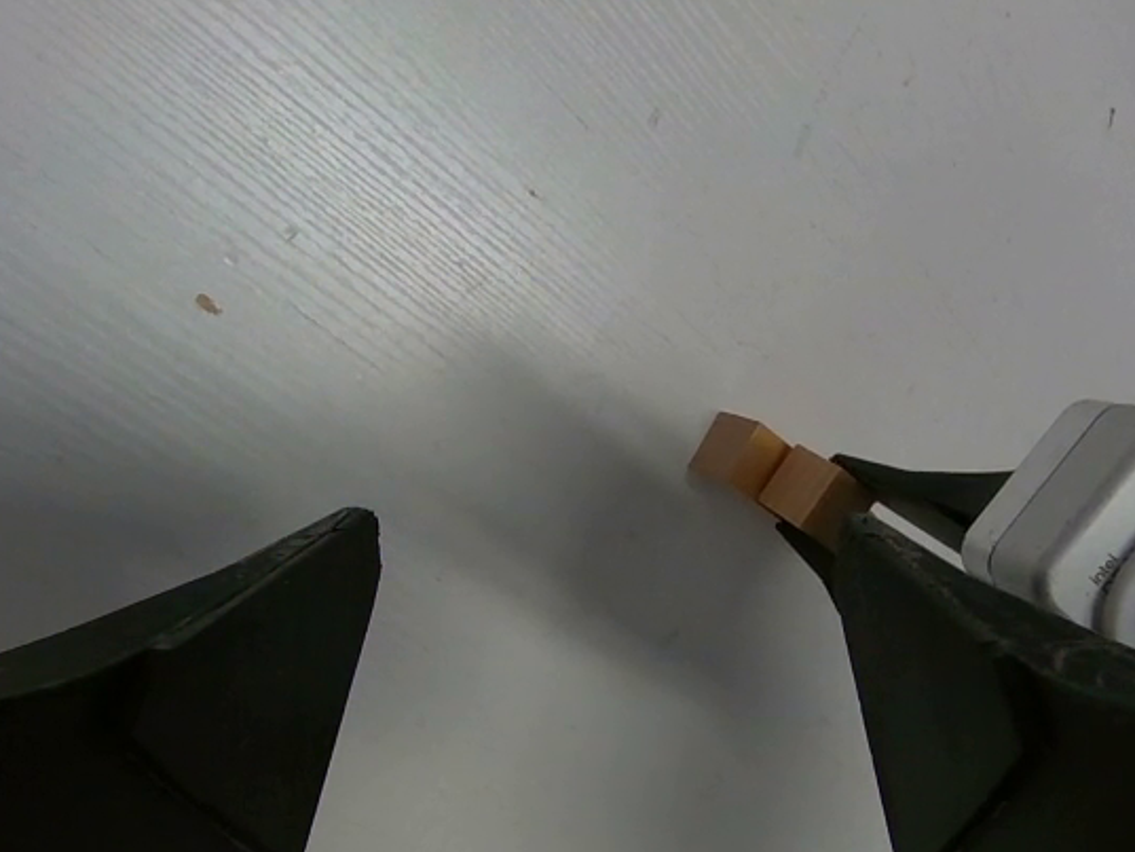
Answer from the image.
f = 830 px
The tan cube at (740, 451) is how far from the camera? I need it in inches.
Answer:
11.6 inches
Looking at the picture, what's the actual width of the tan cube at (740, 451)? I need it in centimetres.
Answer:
2.9 centimetres
